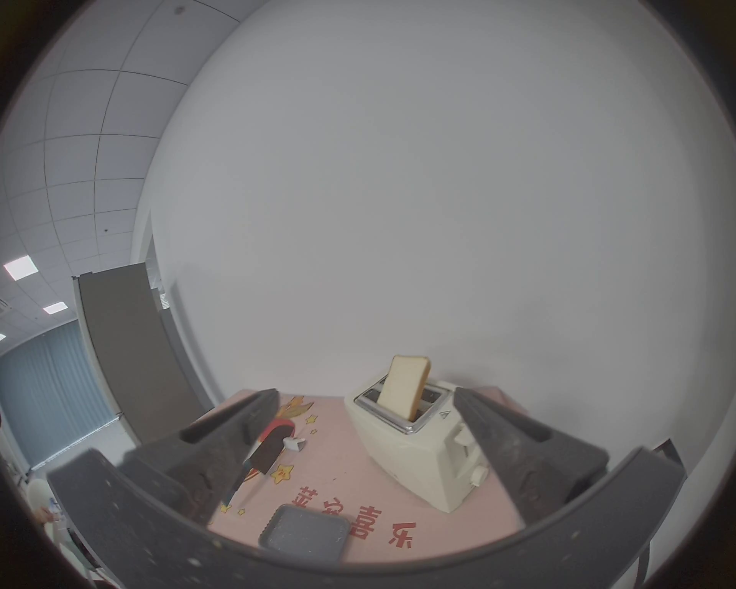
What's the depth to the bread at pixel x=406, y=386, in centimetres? The depth is 26.9 centimetres.
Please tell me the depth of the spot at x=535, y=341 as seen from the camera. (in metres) Estimated at 0.347 metres.
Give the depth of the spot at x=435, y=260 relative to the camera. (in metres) The depth is 0.401 metres.
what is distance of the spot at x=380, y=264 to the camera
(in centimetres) 45.5 centimetres, roughly.
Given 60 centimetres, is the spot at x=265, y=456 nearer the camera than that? Yes
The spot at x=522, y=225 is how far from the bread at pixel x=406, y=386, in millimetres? Best guess: 357 millimetres.
